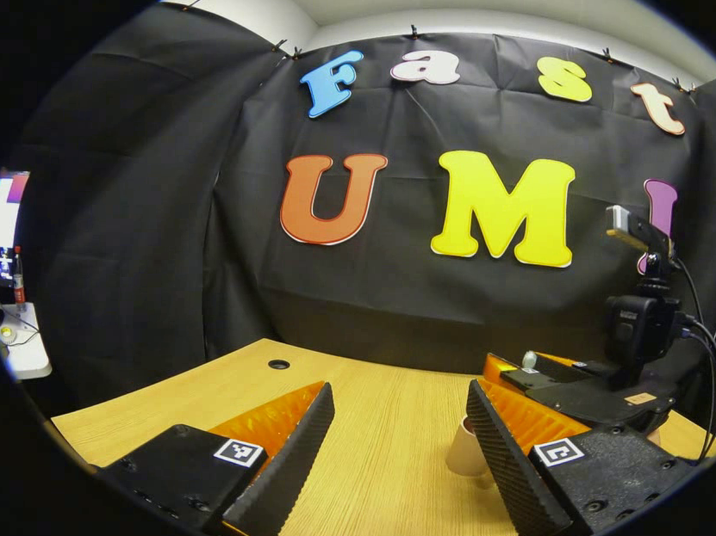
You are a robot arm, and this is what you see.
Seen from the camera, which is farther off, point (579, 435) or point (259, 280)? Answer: point (259, 280)
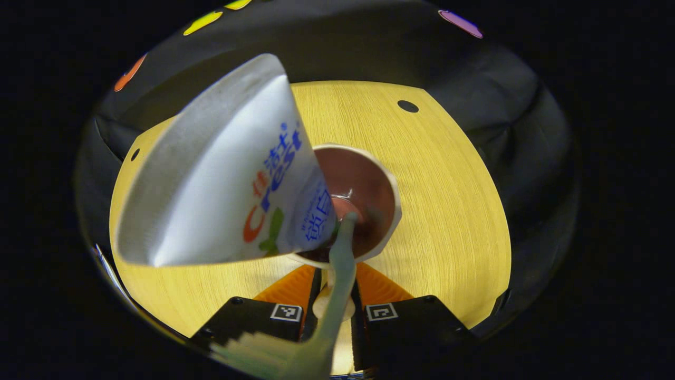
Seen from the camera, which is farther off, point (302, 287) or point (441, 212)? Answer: point (441, 212)
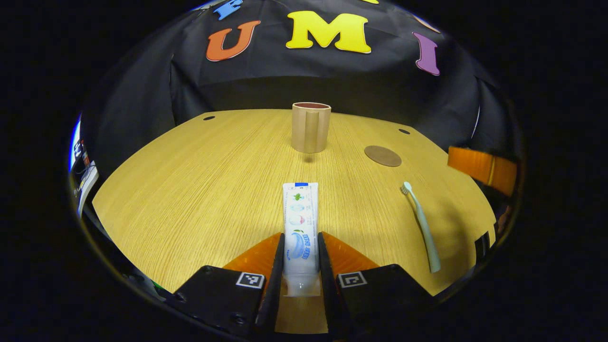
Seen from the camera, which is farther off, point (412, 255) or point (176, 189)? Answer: point (176, 189)
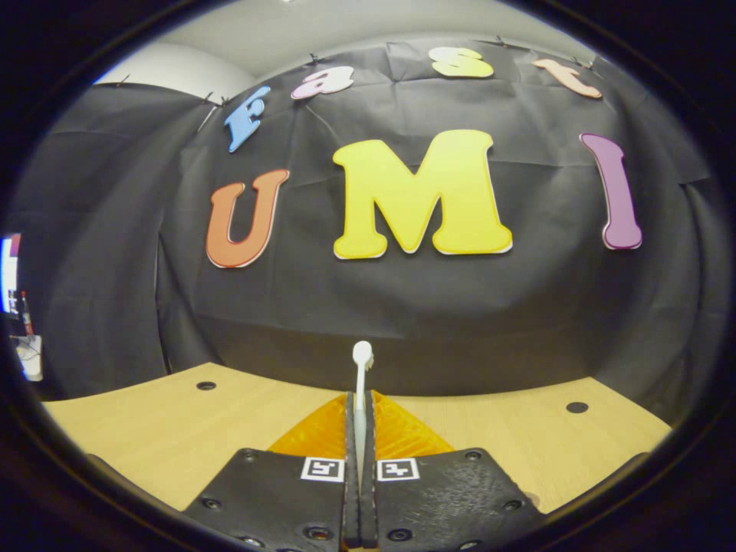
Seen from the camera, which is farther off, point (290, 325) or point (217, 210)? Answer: point (217, 210)
